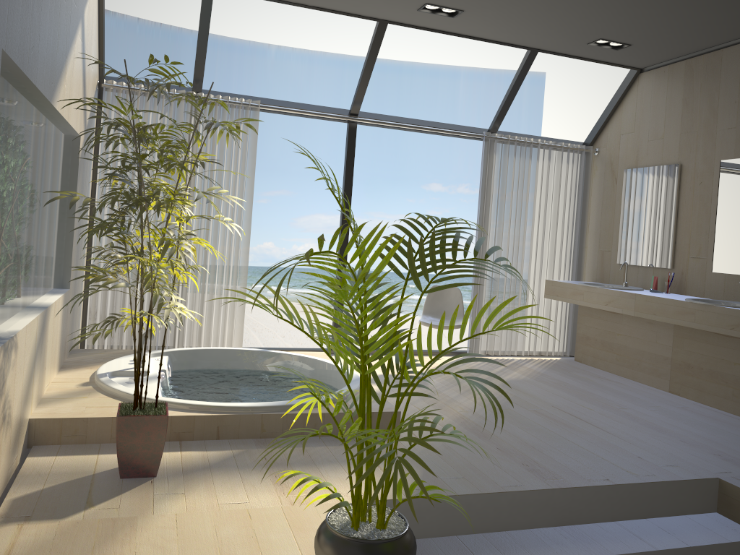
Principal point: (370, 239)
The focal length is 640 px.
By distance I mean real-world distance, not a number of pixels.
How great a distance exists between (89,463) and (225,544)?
0.95 m

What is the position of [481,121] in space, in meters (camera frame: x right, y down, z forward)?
(2.85, -3.01, 16.33)

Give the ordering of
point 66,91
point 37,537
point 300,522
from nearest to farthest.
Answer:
point 37,537, point 300,522, point 66,91

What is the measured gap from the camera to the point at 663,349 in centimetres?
516

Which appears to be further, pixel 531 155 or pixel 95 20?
pixel 531 155

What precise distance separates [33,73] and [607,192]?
5125 millimetres

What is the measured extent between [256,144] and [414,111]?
11.5m

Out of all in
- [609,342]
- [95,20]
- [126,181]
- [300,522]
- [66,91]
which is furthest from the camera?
[609,342]

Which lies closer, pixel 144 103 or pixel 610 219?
pixel 144 103

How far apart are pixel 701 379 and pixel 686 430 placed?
944mm

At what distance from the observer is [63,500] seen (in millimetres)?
2384

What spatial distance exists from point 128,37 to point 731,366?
13617 mm

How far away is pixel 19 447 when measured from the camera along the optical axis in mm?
2717

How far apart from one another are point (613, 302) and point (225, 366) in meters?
3.10

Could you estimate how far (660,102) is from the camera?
219 inches

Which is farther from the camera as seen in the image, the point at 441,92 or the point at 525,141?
the point at 441,92

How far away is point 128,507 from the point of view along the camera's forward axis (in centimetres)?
237

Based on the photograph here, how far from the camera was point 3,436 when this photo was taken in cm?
238

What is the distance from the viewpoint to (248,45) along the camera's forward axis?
15.4 m

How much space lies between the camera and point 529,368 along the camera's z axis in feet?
18.6

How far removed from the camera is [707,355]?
4.75m

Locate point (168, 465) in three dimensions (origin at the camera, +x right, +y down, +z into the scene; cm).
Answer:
(-89, 99, 281)

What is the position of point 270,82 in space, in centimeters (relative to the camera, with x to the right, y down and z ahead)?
(-243, -382, 1562)
